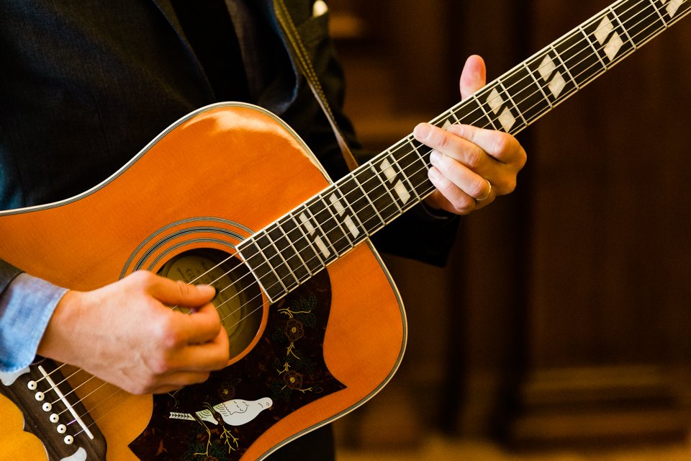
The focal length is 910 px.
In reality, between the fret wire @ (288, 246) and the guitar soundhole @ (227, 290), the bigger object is the guitar soundhole.
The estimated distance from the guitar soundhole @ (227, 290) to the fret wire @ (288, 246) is 7 centimeters.
